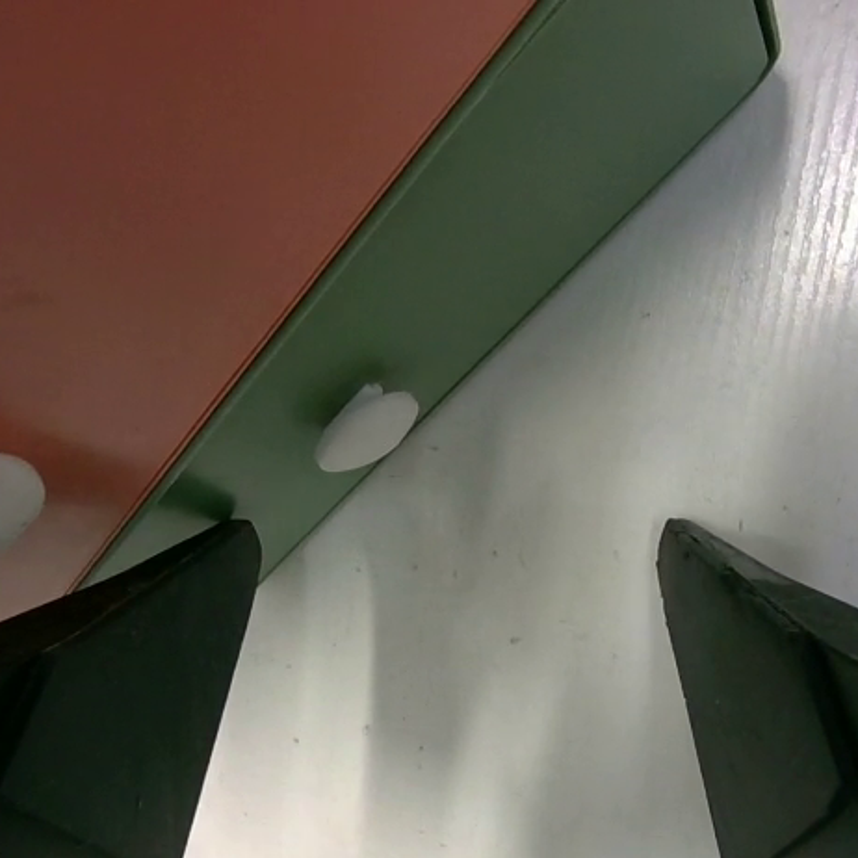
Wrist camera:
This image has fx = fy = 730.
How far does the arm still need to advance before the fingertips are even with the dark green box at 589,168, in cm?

3 centimeters in the pointing direction.

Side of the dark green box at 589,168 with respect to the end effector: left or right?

Pretty sure it's right.

